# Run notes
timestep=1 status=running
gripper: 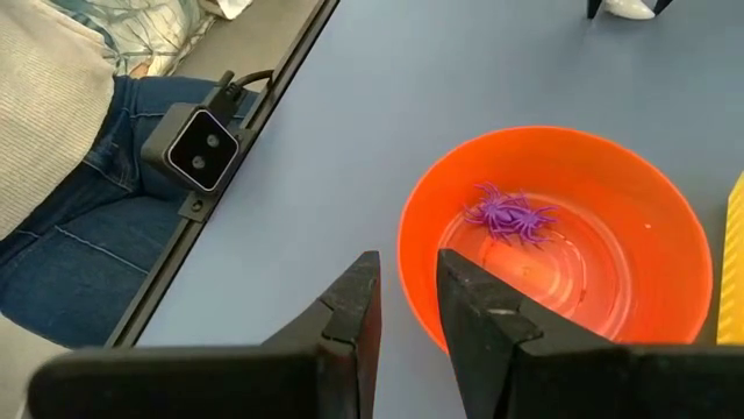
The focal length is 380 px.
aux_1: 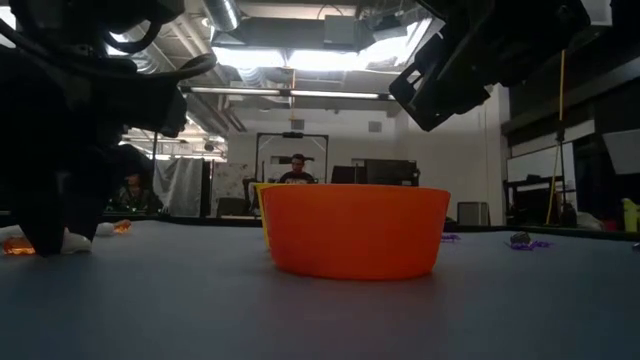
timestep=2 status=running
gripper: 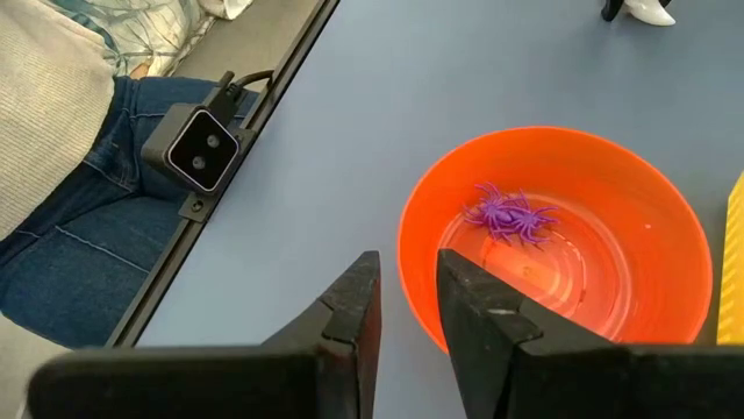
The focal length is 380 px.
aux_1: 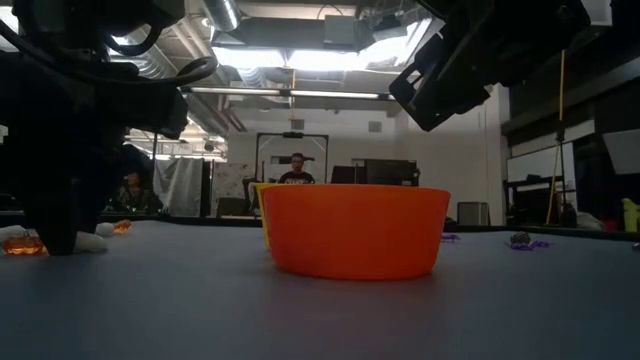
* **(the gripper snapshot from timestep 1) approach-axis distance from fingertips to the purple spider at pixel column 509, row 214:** 9.1 cm
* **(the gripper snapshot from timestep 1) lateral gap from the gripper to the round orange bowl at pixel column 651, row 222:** Right: 11.1 cm
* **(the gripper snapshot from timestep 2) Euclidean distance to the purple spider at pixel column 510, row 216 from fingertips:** 11.3 cm
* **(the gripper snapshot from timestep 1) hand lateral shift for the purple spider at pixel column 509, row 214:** Right: 6.4 cm
